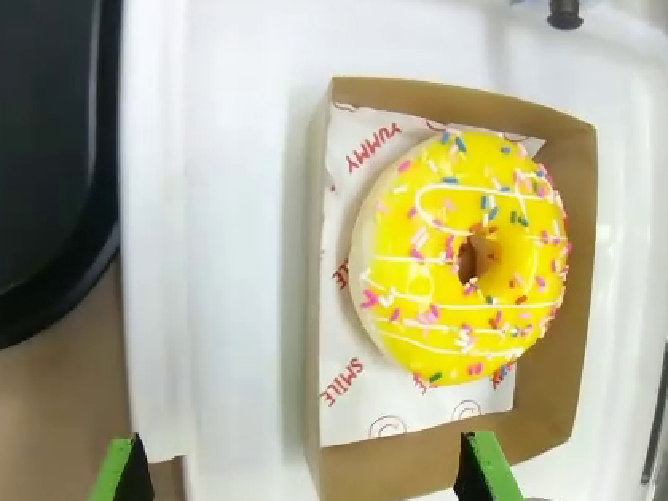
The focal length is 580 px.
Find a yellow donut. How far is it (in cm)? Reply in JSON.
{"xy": [464, 197], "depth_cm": 18.9}
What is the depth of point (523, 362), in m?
0.255
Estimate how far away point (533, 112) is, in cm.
21.3
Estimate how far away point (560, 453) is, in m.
0.292
